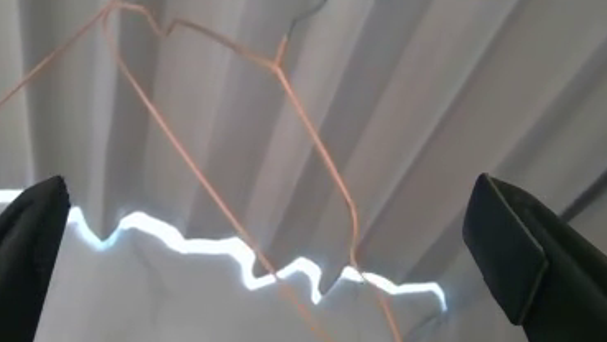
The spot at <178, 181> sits 126 cm from the camera.
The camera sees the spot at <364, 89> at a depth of 106 cm.
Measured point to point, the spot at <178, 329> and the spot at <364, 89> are 71 cm apart.
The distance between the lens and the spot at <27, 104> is 104 cm.
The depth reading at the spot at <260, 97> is 110 cm.
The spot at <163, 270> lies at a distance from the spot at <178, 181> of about 25 cm.
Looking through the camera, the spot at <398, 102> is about 109 cm away.
